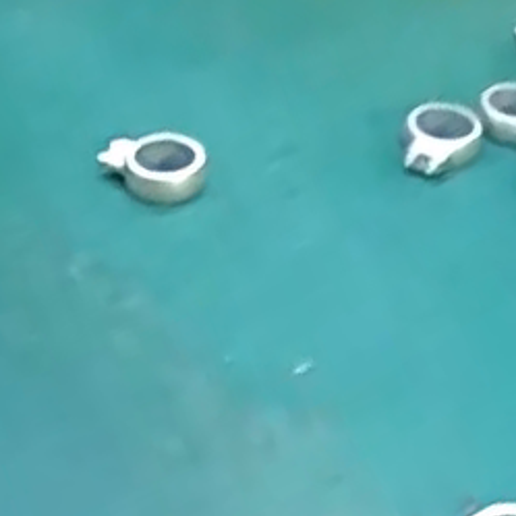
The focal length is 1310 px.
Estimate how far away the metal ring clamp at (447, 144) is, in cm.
44.5
